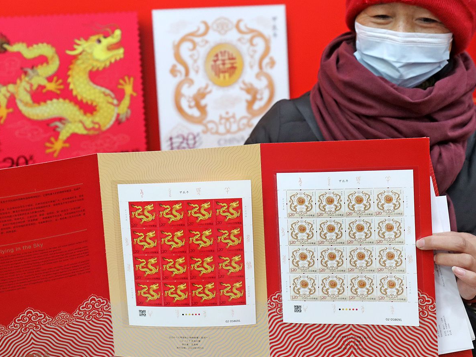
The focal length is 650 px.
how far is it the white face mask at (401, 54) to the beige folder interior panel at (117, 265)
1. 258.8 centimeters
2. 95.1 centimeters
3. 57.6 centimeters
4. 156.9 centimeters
3.
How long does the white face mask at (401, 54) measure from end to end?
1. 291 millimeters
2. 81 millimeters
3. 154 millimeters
3.
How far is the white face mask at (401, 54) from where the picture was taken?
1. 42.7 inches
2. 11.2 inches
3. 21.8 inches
1.
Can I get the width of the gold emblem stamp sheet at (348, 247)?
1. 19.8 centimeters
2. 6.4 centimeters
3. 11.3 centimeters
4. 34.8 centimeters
1.
